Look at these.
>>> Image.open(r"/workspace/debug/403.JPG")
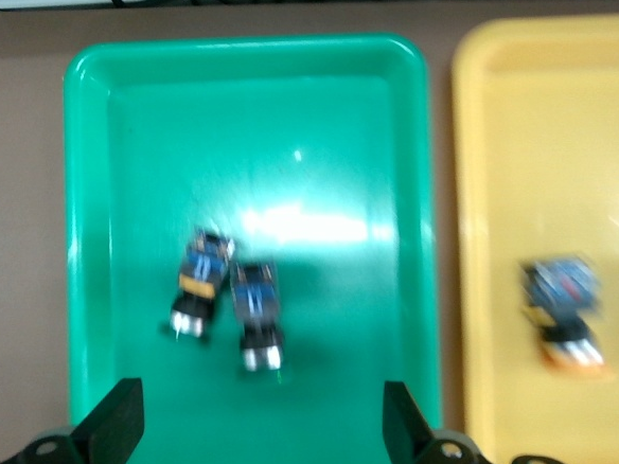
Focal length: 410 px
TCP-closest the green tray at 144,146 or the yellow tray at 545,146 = the green tray
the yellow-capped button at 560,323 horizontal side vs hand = right
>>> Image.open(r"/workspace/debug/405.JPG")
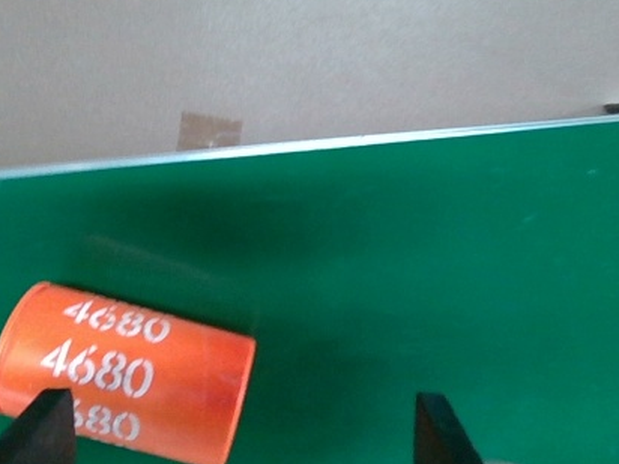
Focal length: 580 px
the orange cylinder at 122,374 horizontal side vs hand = left
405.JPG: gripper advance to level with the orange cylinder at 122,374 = 2.8 centimetres
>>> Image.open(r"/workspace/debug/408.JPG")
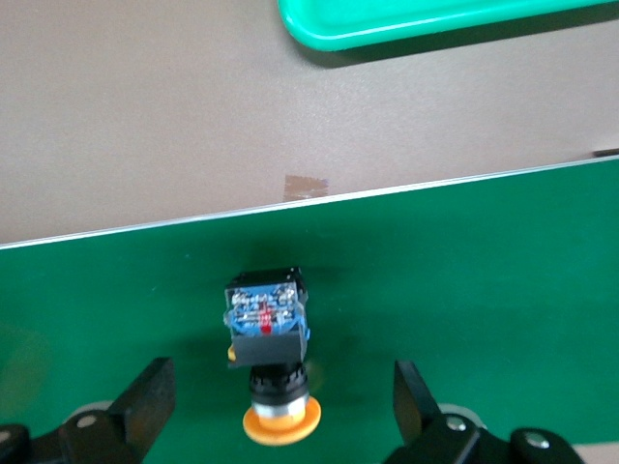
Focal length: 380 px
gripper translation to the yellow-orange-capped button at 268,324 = 0.7 centimetres to the left, 2.3 centimetres up and 0.6 centimetres back
